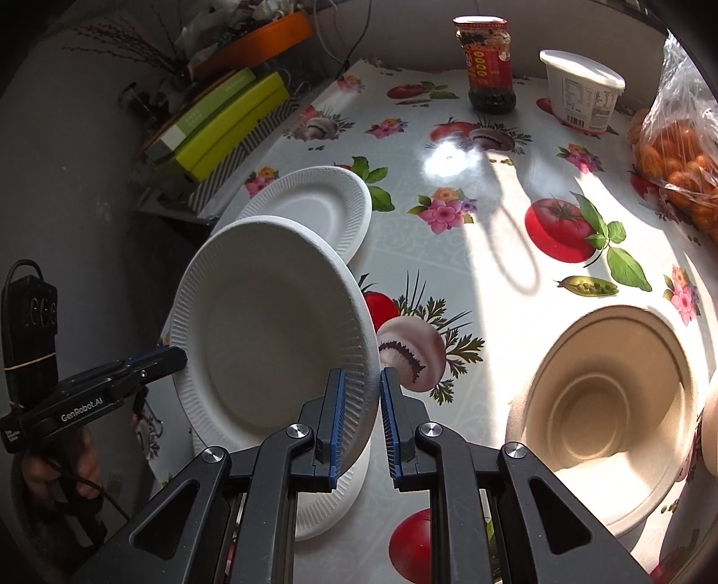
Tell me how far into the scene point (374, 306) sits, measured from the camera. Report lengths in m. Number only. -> 0.210
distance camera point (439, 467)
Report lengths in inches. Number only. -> 2.5
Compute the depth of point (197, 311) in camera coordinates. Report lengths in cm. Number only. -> 17.8
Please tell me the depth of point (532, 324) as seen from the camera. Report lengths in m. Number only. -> 0.160
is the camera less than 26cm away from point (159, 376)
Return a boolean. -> True
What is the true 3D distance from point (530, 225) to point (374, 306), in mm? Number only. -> 146
